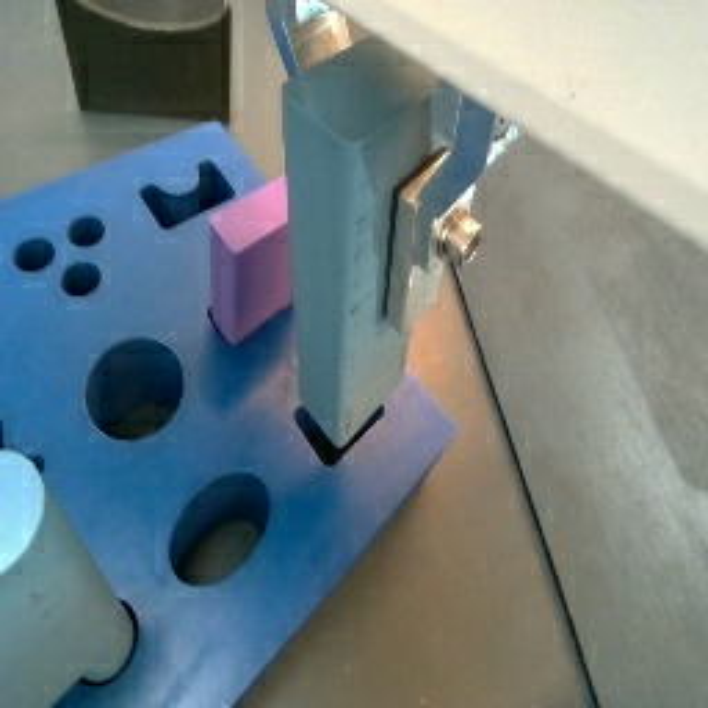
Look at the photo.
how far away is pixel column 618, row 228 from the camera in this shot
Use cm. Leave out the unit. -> 29.8
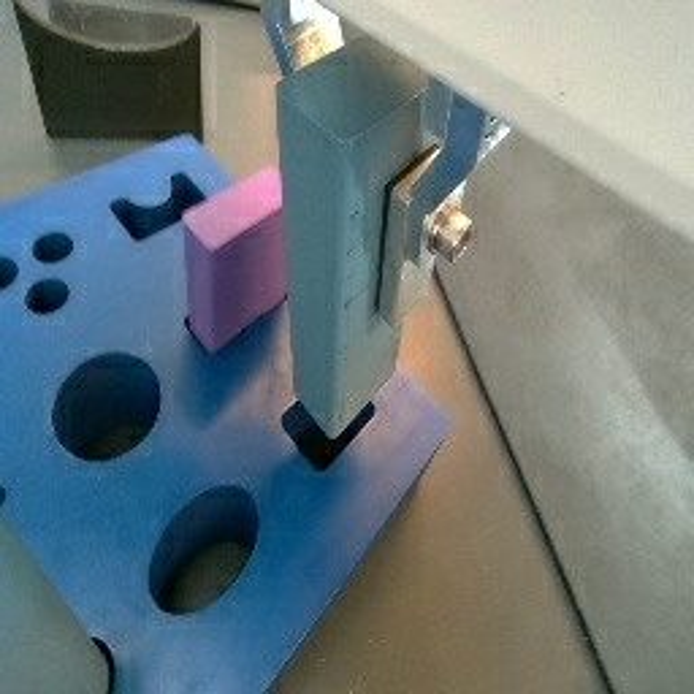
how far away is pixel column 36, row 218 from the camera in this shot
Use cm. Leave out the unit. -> 22.6
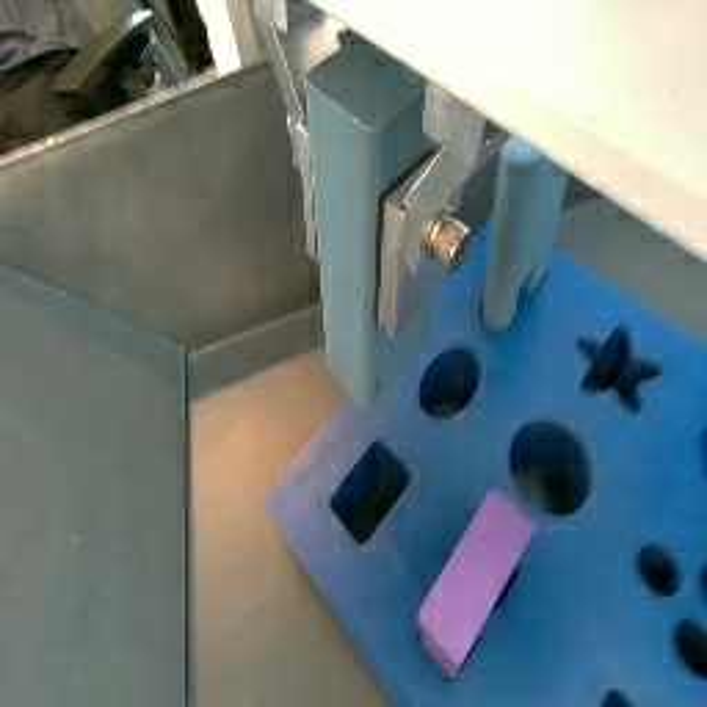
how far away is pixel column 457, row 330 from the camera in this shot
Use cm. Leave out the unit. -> 28.2
